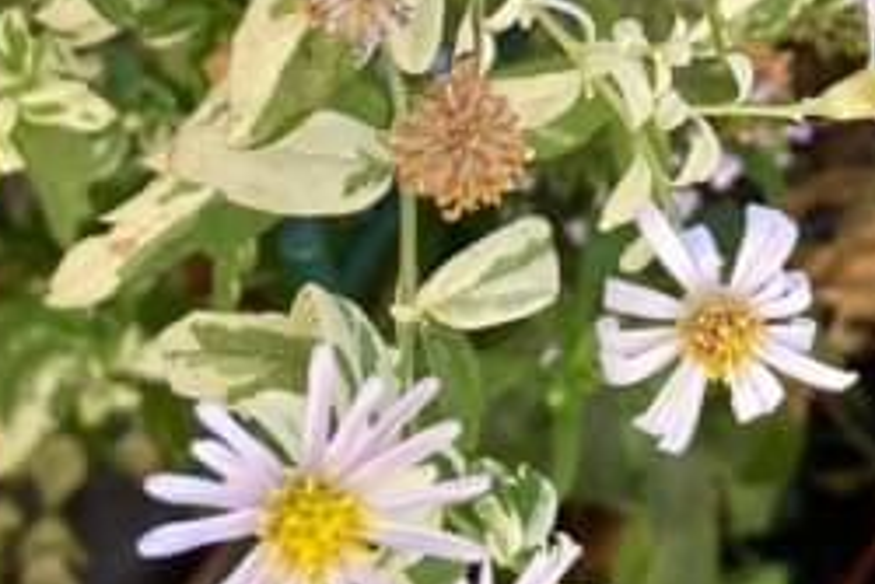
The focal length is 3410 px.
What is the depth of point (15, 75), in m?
0.435
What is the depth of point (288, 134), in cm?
38.9
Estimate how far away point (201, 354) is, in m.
0.376
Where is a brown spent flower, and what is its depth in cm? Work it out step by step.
Position in the image: (460, 145)
Opposite edges: (449, 222), (470, 61)
Size in the image = sqrt((470 - 449)**2 + (222 - 61)**2) = 162 px
True size ~ 1.7 cm
Depth = focal length * true size / size in the image = 3410 * 1.7 / 162 = 35.8 cm
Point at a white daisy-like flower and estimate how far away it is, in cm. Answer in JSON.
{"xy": [316, 515], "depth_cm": 34.8}
